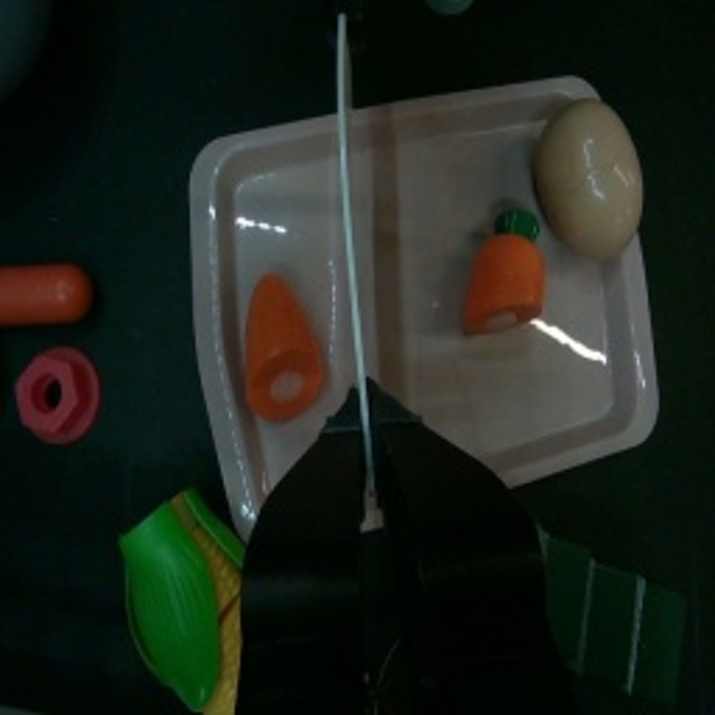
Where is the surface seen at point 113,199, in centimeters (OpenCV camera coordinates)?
(-11.5, -5.7, 20.5)

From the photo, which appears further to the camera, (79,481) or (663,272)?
(663,272)

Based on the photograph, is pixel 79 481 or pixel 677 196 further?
pixel 677 196

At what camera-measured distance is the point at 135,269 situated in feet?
0.670

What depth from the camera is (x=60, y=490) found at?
0.196 metres

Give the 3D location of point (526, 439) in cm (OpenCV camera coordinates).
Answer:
(8.6, 3.0, 22.3)

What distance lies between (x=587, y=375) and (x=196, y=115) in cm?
22.1

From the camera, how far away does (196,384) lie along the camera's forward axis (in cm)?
20.5

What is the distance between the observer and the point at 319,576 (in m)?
0.071

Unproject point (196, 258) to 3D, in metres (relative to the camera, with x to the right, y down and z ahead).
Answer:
(-0.074, -0.035, 0.202)

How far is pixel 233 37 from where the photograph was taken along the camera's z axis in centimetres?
21.5

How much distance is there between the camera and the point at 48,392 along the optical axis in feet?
0.637

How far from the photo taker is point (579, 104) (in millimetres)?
203

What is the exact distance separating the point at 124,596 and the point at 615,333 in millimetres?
258

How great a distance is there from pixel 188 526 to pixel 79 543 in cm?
6.5

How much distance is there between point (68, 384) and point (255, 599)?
0.532ft

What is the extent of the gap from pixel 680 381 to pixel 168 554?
26.1cm

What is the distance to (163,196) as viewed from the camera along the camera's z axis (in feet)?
0.680

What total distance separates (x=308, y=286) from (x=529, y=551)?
0.157 meters

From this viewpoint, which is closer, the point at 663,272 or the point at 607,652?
the point at 607,652

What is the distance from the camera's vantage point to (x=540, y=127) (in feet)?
0.757
